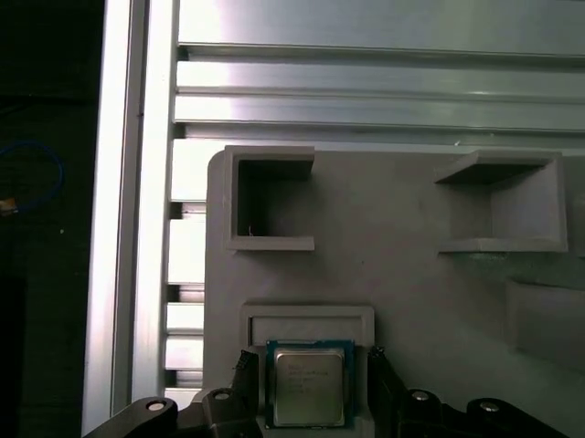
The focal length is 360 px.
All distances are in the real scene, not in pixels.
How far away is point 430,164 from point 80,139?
1110 millimetres

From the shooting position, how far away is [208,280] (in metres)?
0.17

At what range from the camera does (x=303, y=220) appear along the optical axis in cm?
17.0

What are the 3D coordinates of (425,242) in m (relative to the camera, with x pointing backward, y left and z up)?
(-0.170, -0.062, -0.009)

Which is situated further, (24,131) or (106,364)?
(24,131)

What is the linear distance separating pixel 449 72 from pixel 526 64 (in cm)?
4.2

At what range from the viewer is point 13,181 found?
1016 mm

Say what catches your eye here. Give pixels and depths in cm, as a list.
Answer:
- small square silver-topped cpu [309, 385]: 15.0 cm

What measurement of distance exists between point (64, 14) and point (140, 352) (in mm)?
1255

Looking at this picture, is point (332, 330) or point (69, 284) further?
point (69, 284)

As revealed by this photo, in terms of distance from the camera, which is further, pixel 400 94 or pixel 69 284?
pixel 69 284

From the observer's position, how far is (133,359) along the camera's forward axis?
17.1 centimetres

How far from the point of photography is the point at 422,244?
170 millimetres

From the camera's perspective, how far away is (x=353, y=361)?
0.504ft

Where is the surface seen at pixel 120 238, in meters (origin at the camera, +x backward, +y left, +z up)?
(-0.174, 0.084, -0.007)

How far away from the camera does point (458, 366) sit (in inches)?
6.55

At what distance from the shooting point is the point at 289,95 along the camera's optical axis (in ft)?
0.59

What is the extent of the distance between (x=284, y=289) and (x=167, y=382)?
0.07 meters
